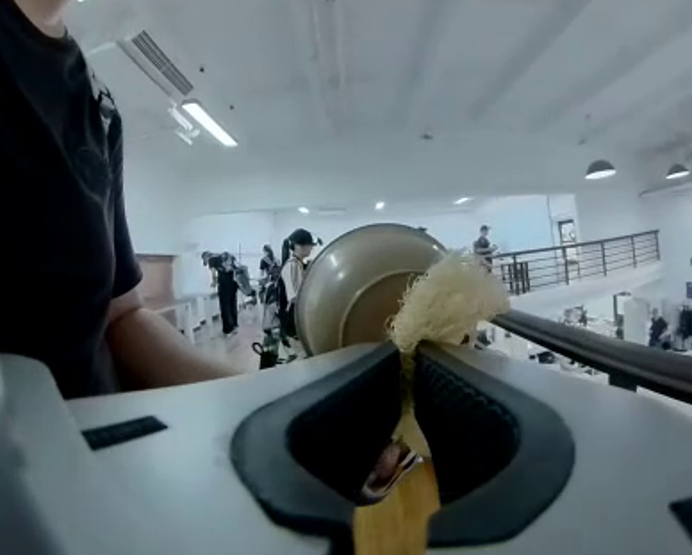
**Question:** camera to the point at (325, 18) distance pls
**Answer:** about 1795 millimeters

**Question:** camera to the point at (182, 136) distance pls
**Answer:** about 2900 millimeters

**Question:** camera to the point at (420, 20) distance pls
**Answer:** about 1926 millimeters

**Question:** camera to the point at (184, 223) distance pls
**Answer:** about 4922 millimeters

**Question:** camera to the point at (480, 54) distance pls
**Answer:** about 2354 millimeters

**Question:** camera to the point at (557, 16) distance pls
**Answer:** about 1451 millimeters

